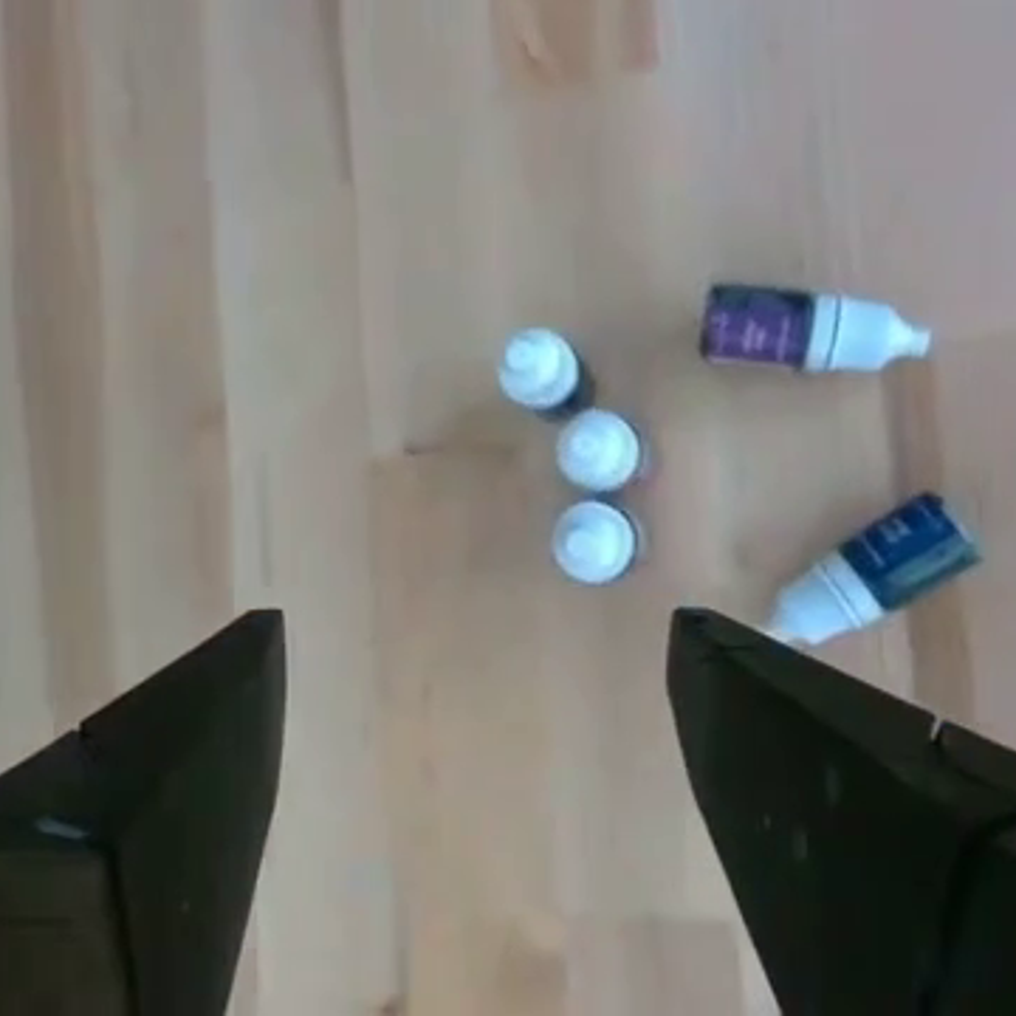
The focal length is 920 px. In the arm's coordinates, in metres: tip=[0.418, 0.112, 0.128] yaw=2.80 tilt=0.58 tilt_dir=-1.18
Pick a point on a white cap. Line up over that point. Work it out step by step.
White cap: pixel (594, 534)
Where the gripper would land: (661, 606)
Gap right in the picture ≈ -0.009 m
Gap up in the picture ≈ 0.017 m
Picture right, in the arm's axes = (cos(yaw), sin(yaw)) = (cos(2.80), sin(2.80)) = (-0.942, 0.335)
Picture up, in the arm's axes = (-sin(yaw), cos(yaw)) = (-0.335, -0.942)
Move = gap right × picture right + gap up × picture up = -0.009 × (-0.942, 0.335) + 0.017 × (-0.335, -0.942) = (0.003, -0.019) m
Goal = tip + move = (0.418, 0.112) + (0.003, -0.019) = (0.421, 0.093) m
Distance to move = √(0.003² + (-0.019)²) = 0.019 m
Already lined up (within 0.02 m)? 0.019 < 0.02, so yes
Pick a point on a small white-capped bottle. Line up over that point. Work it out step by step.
Small white-capped bottle: pixel (800, 328)
Where the gripper would land: (661, 606)
Gap right in the picture ≈ 0.034 m
Gap up in the picture ≈ 0.064 m
Picture right, in the arm's axes = (cos(yaw), sin(yaw)) = (cos(2.80), sin(2.80)) = (-0.942, 0.335)
Picture up, in the arm's axes = (-sin(yaw), cos(yaw)) = (-0.335, -0.942)
Move = gap right × picture right + gap up × picture up = 0.034 × (-0.942, 0.335) + 0.064 × (-0.335, -0.942) = (-0.053, -0.049) m
Goal = tip + move = (0.418, 0.112) + (-0.053, -0.049) = (0.365, 0.063) m
Distance to move = √((-0.053)² + (-0.049)²) = 0.072 m
Already lined up (within 0.02 m)? 0.072 ≥ 0.02, so no
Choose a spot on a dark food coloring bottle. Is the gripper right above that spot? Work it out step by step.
Dark food coloring bottle: pixel (543, 376)
Where the gripper would land: (661, 606)
Gap right in the picture ≈ -0.018 m
Gap up in the picture ≈ 0.052 m
Picture right, in the arm's axes = (cos(yaw), sin(yaw)) = (cos(2.80), sin(2.80)) = (-0.942, 0.335)
Picture up, in the arm's axes = (-sin(yaw), cos(yaw)) = (-0.335, -0.942)
Move = gap right × picture right + gap up × picture up = -0.018 × (-0.942, 0.335) + 0.052 × (-0.335, -0.942) = (0.000, -0.055) m
Goal = tip + move = (0.418, 0.112) + (0.000, -0.055) = (0.418, 0.057) m
Distance to move = √(0.000² + (-0.055)²) = 0.055 m
Lined up (within 0.02 m)? 0.055 ≥ 0.02, so no
